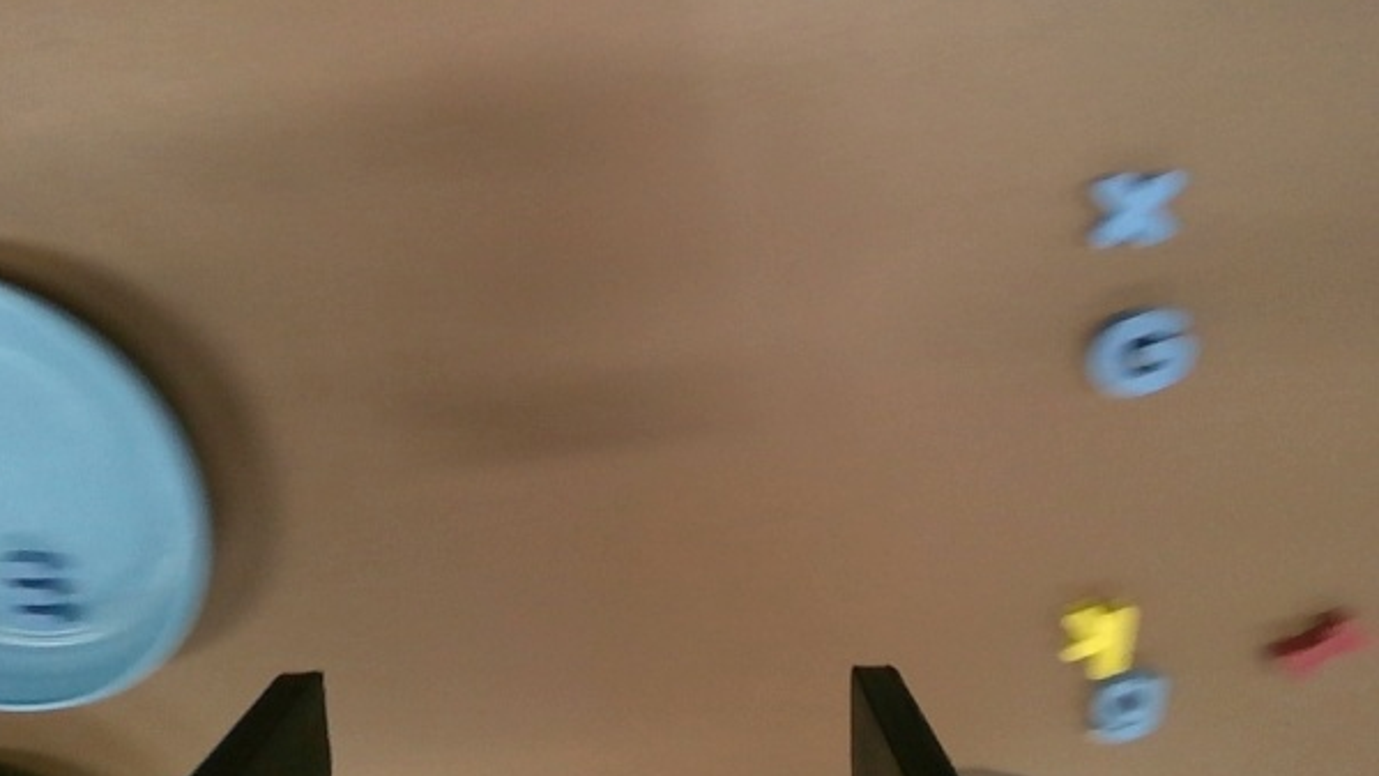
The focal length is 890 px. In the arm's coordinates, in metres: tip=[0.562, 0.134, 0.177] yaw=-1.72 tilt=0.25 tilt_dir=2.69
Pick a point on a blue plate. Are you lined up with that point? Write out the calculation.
Blue plate: at (56, 500)
Spot straight below the gripper: (648, 353)
Gap right in the image: about -0.244 m
Gap up in the image: about -0.064 m
Image right, in the arm's axes = (cos(yaw), sin(yaw)) = (cos(-1.72), sin(-1.72)) = (-0.149, -0.989)
Image up, in the arm's axes = (-sin(yaw), cos(yaw)) = (0.989, -0.149)
Move = gap right * image right + gap up * image up = -0.244 * (-0.149, -0.989) + (-0.064) * (0.989, -0.149) = (-0.027, 0.251) m
Target = tip + move = (0.562, 0.134) + (-0.027, 0.251) = (0.535, 0.385) m
Distance to move = sqrt((-0.027)^2 + 0.251^2) = 0.252 m
Lined up (within 0.02 m)? 0.252 >= 0.02, so no
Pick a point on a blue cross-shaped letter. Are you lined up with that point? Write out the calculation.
Blue cross-shaped letter: at (1131, 196)
Spot straight below the gripper: (648, 353)
Gap right in the image: about 0.164 m
Gap up in the image: about 0.058 m
Image right, in the arm's axes = (cos(yaw), sin(yaw)) = (cos(-1.72), sin(-1.72)) = (-0.149, -0.989)
Image up, in the arm's axes = (-sin(yaw), cos(yaw)) = (0.989, -0.149)
Move = gap right * image right + gap up * image up = 0.164 * (-0.149, -0.989) + 0.058 * (0.989, -0.149) = (0.033, -0.171) m
Target = tip + move = (0.562, 0.134) + (0.033, -0.171) = (0.595, -0.037) m
Distance to move = sqrt(0.033^2 + (-0.171)^2) = 0.174 m
Lined up (within 0.02 m)? 0.174 >= 0.02, so no
